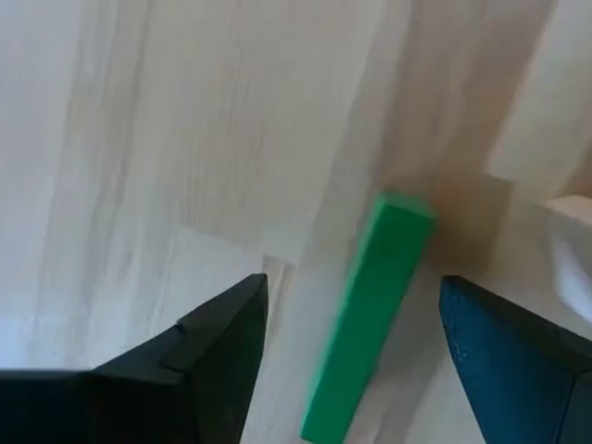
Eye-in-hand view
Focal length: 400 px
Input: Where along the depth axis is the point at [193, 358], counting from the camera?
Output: Its depth is about 6.3 cm.
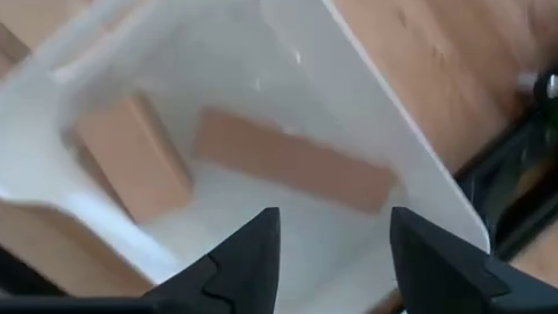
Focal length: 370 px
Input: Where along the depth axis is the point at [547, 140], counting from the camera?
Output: Its depth is about 23.2 cm.
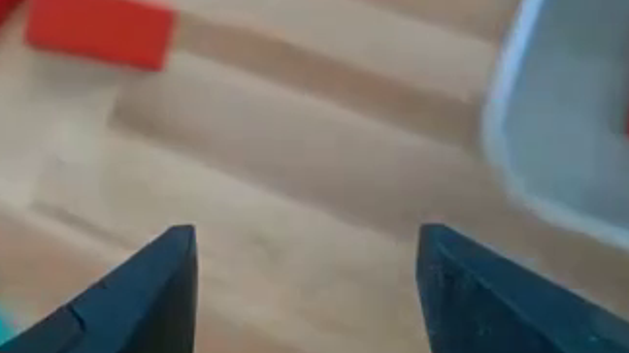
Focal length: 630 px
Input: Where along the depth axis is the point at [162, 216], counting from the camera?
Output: Its depth is about 27.5 cm.
